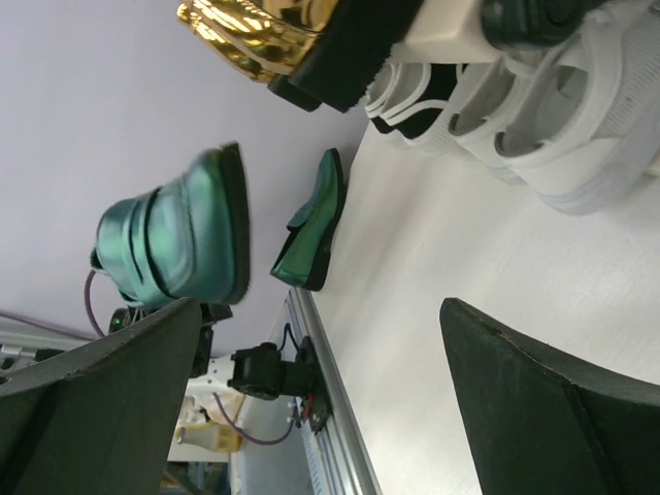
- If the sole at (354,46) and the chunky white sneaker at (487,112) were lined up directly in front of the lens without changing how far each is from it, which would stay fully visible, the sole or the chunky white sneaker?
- the sole
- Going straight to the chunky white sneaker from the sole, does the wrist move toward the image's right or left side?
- right
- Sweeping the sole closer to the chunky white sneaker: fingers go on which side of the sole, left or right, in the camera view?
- left
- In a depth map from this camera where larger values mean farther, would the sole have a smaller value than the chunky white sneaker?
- yes
